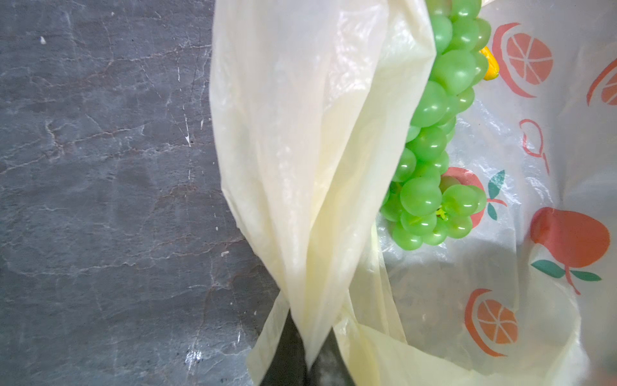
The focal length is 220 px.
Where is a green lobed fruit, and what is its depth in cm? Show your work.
Position in the image: (421, 193)
Edges: (420, 177), (420, 215)
Size in pixels = 215 - 177 = 38 px
Actual size ≈ 1.8 cm
Distance = focal length * actual size / size in pixels = 220 * 1.8 / 38 = 10.4 cm
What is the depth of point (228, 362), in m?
0.121
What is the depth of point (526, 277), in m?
0.155
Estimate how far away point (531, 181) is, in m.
0.171
